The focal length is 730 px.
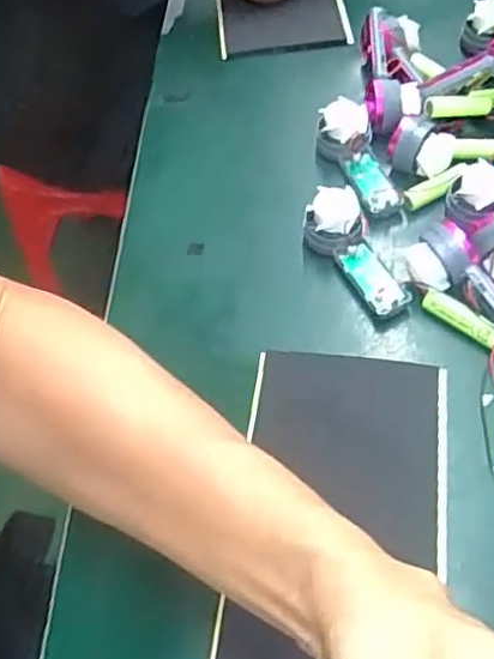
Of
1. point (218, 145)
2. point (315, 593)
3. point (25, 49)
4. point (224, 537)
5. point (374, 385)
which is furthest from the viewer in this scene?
point (25, 49)

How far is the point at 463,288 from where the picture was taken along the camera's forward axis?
0.43 m

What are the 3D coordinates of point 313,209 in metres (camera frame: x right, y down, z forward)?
(0.043, -0.077, 0.458)

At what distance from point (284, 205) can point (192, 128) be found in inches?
4.64

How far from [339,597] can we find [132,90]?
0.58 meters

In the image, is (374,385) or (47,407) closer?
(47,407)

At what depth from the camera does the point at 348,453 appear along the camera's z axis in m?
0.43

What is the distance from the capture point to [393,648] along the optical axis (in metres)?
0.25

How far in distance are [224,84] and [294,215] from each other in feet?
0.54

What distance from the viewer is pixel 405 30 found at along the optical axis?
1.744ft

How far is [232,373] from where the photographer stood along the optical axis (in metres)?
0.45

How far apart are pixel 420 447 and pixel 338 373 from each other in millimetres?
61

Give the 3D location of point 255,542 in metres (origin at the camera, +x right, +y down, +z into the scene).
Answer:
(0.005, 0.082, 0.304)

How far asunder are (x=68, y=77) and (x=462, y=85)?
1.406 feet

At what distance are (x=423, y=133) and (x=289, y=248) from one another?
4.72 inches

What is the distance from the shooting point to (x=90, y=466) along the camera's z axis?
0.35 meters

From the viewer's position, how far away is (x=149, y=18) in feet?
1.97

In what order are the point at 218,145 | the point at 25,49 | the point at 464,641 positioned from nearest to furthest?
1. the point at 464,641
2. the point at 218,145
3. the point at 25,49

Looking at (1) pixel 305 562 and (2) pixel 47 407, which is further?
(2) pixel 47 407

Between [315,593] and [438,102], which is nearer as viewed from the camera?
[315,593]

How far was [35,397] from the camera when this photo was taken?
0.36m

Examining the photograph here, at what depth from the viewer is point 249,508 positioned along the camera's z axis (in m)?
0.31

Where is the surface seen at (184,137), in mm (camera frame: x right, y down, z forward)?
(-48, -150, 563)
